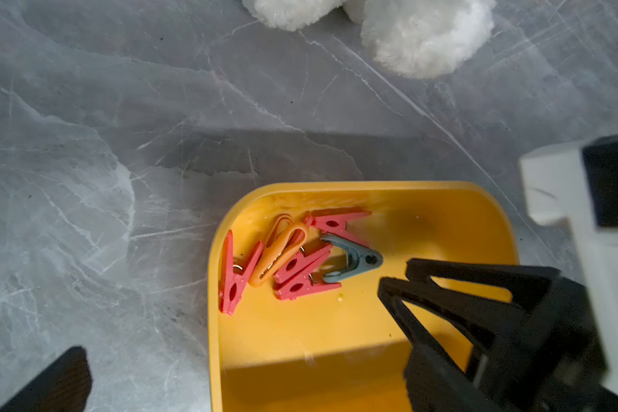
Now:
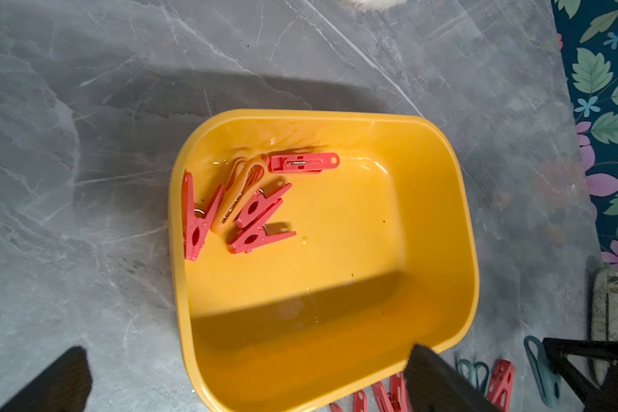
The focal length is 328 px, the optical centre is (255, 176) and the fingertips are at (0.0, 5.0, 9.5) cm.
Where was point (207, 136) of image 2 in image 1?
[249, 205]
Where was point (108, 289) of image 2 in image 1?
[153, 335]
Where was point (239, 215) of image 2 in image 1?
[277, 271]
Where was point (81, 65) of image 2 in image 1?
[139, 130]
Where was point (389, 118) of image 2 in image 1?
[434, 185]
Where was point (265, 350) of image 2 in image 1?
[293, 407]
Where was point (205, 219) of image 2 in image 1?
[243, 275]
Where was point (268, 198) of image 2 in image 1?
[308, 256]
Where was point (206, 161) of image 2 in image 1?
[246, 218]
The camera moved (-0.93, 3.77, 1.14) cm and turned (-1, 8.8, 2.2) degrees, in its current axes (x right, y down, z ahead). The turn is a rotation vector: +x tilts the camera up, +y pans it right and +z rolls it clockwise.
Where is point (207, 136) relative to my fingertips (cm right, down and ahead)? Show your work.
Same point in image 1: (249, 205)
Lens distortion: small
Without the rotation = (249, 205) rotated by (1, -8.8, -2.2) degrees = (199, 201)
Disparity in y = 201 - 136 = 65 px
Pixels from centre = 201 - 176 = 25 px
Depth = (focal length * move down - pixels from centre * move ahead) / disparity = (328 * 3.77 - 25 * 1.14) / 65 = (1236.56 - 28.5) / 65 = 1208.06 / 65 = 18.6 cm
Right of the camera ~ -2.7 cm
Down from the camera ~ -2.1 cm
From the fingertips = (right, down, depth) - fingertips = (-2.7, -2.1, 18.6) - (0.0, 5.0, 9.5) = (-2.7, -7.1, 9.1) cm
Between the fingers? no
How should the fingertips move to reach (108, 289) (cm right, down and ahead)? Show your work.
Same point in image 1: (153, 335)
Lens distortion: small
Without the rotation = (153, 335) rotated by (1, -8.8, -2.2) degrees = (102, 342)
Disparity in y = 342 - 289 = 53 px
Pixels from centre = 342 - 176 = 166 px
Depth = (focal length * move down - pixels from centre * move ahead) / disparity = (328 * 3.77 - 166 * 1.14) / 53 = (1236.56 - 189.24) / 53 = 1047.32 / 53 = 19.8 cm
Right of the camera ~ -8.9 cm
Down from the camera ~ 6.4 cm
From the fingertips = (right, down, depth) - fingertips = (-8.9, 6.4, 19.8) - (0.0, 5.0, 9.5) = (-8.9, 1.4, 10.3) cm
Between the fingers? no
